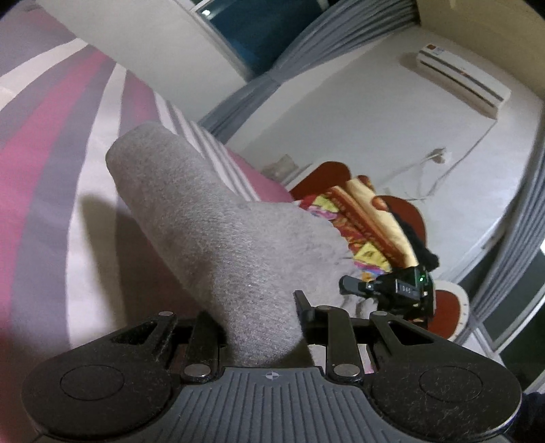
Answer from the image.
Which one's further back, the surface at (390, 64) or the surface at (467, 322)?
My answer is the surface at (390, 64).

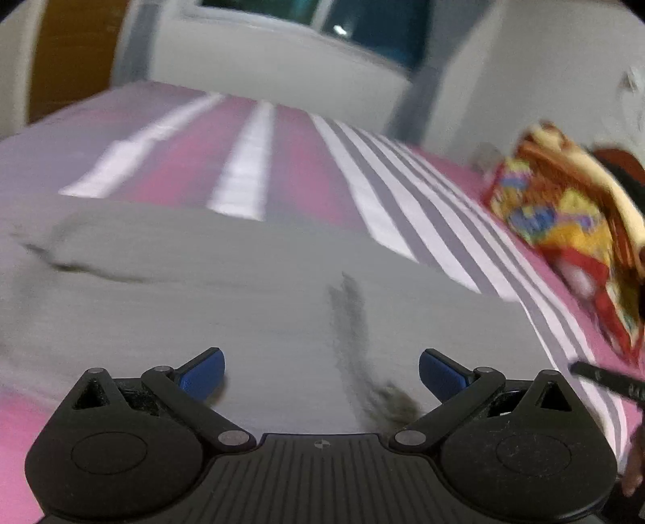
Which one's further back, the surface at (111, 402) or the surface at (521, 114)?
My answer is the surface at (521, 114).

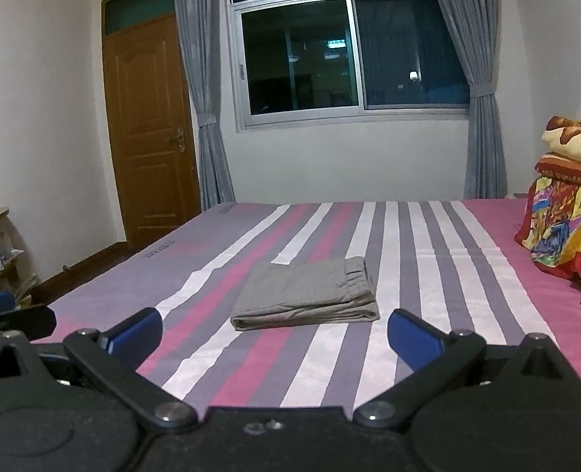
Which one's further back, the surface at (446, 197) or the surface at (516, 253)?
My answer is the surface at (446, 197).

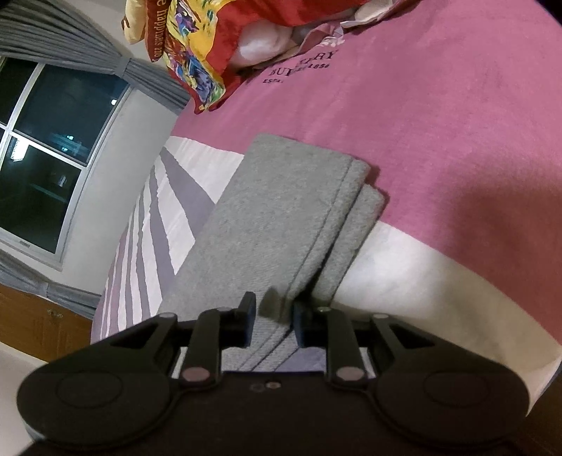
Which one's further back, the surface at (124, 198) or the surface at (220, 108)?
My answer is the surface at (124, 198).

